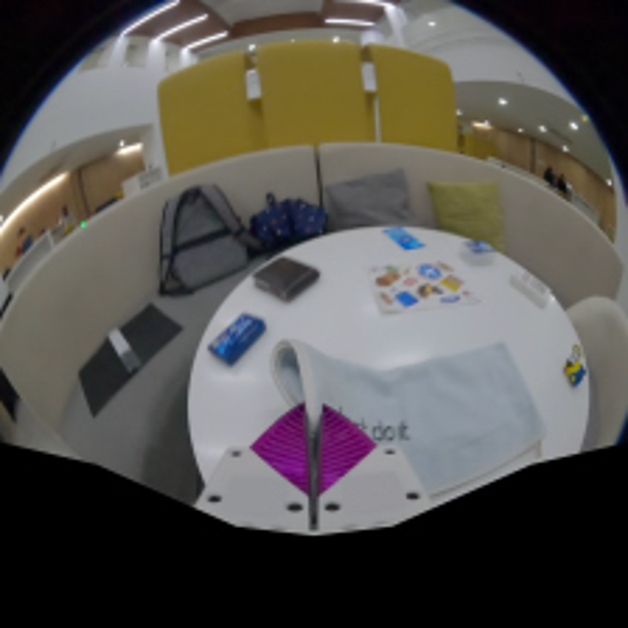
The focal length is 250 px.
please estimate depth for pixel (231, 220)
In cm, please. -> The camera is 96.8 cm from pixel (231, 220).
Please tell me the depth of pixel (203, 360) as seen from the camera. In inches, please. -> That's 14.7 in.
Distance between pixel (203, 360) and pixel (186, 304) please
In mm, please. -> I'd say 620 mm.
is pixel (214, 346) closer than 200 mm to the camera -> No
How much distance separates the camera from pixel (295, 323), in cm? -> Depth: 41.7 cm.
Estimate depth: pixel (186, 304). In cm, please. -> It's roughly 88.7 cm from the lens.
